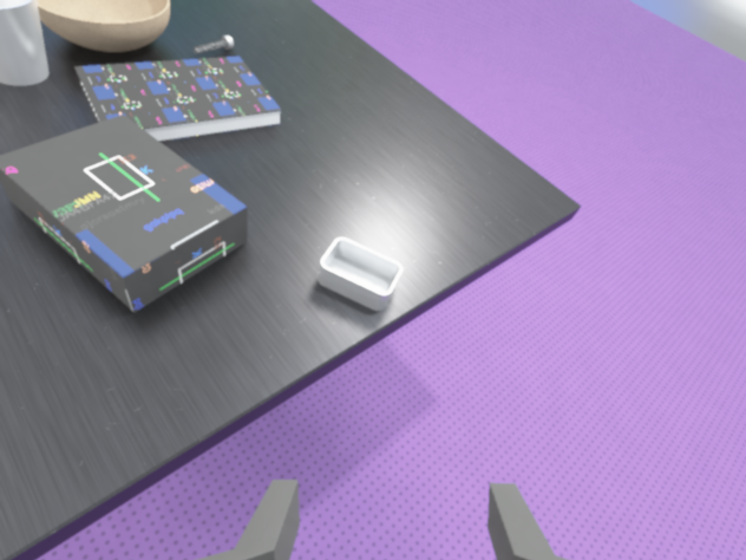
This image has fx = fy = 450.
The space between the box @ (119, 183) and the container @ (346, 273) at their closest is 85 millimeters.
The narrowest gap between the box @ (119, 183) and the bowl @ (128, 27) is 187 millimeters.
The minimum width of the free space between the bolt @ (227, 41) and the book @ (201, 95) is 40 millimeters.
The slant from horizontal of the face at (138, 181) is 0°.
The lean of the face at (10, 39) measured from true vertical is 8°.
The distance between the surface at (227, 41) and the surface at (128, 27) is 152 millimeters.
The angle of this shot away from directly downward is 41°.
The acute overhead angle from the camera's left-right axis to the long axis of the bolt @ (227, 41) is 51°.
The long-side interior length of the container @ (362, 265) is 72 millimeters.
